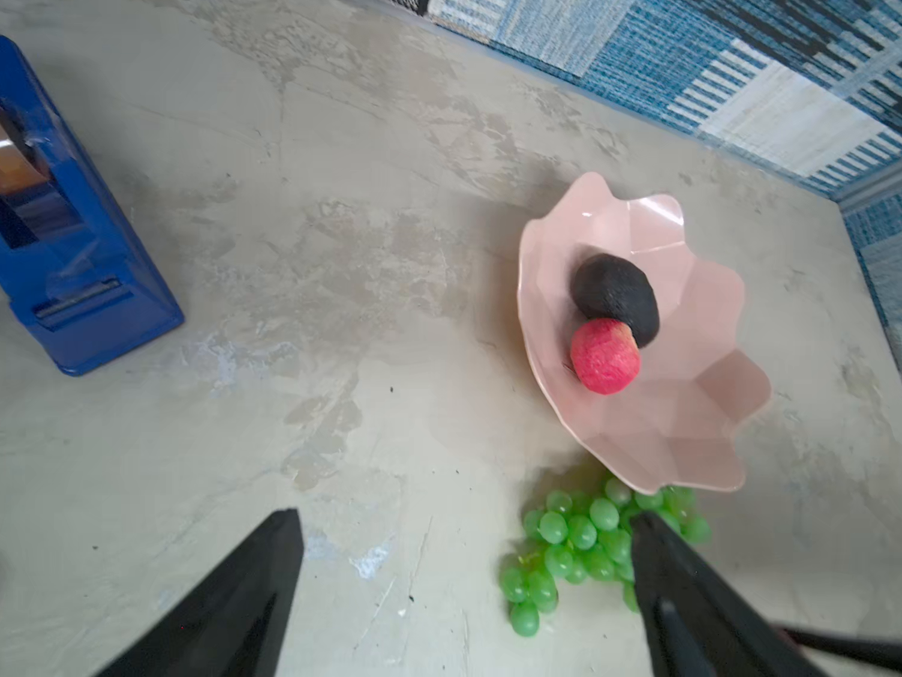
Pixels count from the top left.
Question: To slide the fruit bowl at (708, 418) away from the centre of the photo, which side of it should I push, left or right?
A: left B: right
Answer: A

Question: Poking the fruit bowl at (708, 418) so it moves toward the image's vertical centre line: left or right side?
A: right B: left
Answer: A

